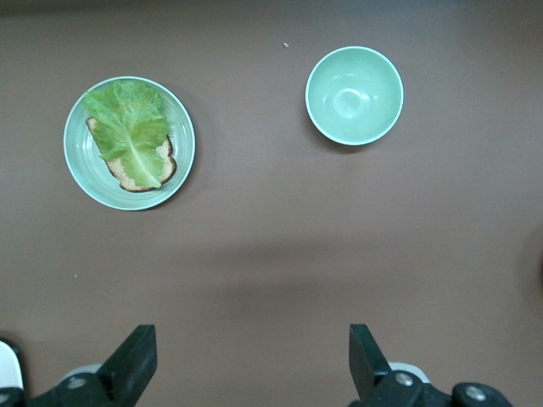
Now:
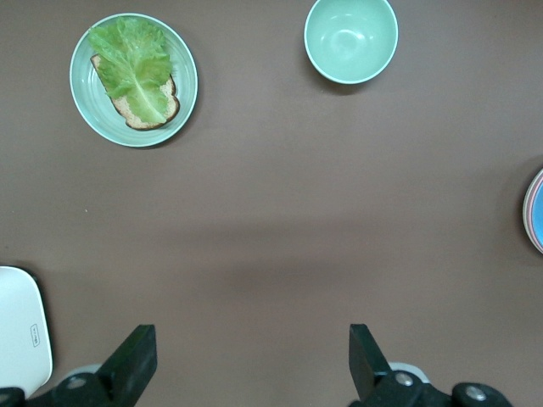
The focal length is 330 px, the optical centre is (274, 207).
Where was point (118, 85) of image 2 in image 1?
[113, 147]
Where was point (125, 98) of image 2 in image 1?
[119, 160]
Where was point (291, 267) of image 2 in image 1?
[295, 337]
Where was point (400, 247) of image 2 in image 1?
[414, 314]
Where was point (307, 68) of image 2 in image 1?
[309, 127]
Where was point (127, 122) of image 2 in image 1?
[121, 184]
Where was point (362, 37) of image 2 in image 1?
[366, 97]
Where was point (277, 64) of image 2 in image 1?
[278, 123]
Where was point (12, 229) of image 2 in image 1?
out of view
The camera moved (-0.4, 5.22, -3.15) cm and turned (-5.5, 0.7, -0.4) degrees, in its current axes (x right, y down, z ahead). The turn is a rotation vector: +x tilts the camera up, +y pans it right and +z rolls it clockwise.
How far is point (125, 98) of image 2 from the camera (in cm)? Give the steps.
Match in image 1: (119, 160)
Lens distortion: small
Without the rotation = (119, 160) rotated by (5.5, -0.7, 0.4) degrees = (112, 126)
Disparity in y = 126 − 98 = 28 px
Pixels from centre = 126 − 207 = -81 px
Depth = (focal length × move down − pixels from centre × move ahead) / disparity = (330 × 5.22 − (-81) × (-3.15)) / 28 = (1722.6 − 255.15) / 28 = 1467.45 / 28 = 52.4 cm
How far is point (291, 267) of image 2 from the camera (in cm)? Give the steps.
Match in image 1: (295, 337)
Lens distortion: small
Without the rotation = (295, 337) rotated by (5.5, -0.7, 0.4) degrees = (290, 302)
Disparity in y = 302 − 267 = 35 px
Pixels from centre = 302 − 207 = 95 px
Depth = (focal length × move down − pixels from centre × move ahead) / disparity = (330 × 5.22 − 95 × (-3.15)) / 35 = (1722.6 − (-299.25)) / 35 = 2021.85 / 35 = 57.8 cm
